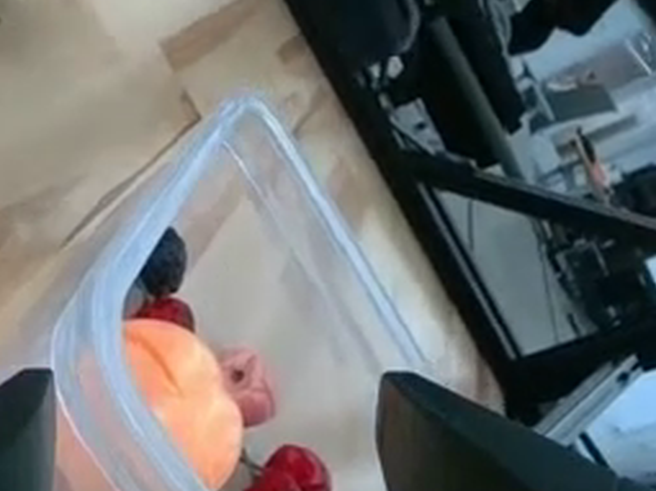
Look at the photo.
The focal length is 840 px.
Do you see a pale orange round fruit anywhere?
yes
What depth does the camera see the wall at pixel (83, 345) at? Round it.
approx. 15 centimetres
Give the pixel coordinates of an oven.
no oven visible
Checking: how far is point (16, 314) from my camera right now? Round it.
approx. 23 centimetres
I want to know how far point (86, 142) is from the camera. Round it.
approx. 31 centimetres
